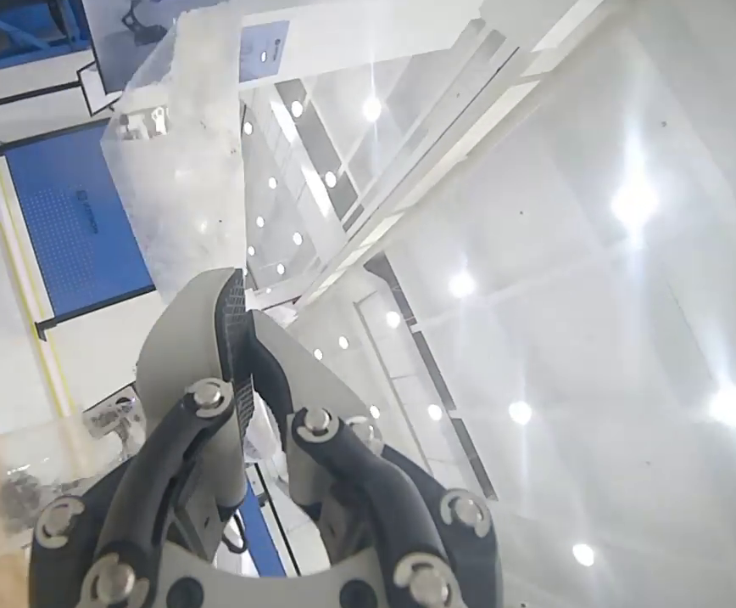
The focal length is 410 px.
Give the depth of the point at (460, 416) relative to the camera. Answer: 6.46 m.
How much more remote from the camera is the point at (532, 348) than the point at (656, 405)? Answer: 0.81 m.
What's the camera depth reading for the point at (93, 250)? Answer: 2.71 m.
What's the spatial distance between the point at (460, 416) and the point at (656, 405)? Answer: 2.42 m.
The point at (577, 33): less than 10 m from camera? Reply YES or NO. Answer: YES.
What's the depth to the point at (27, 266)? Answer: 2.51 m.
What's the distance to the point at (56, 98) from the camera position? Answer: 2.58 m.
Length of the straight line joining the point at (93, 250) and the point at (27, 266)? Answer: 0.49 m.
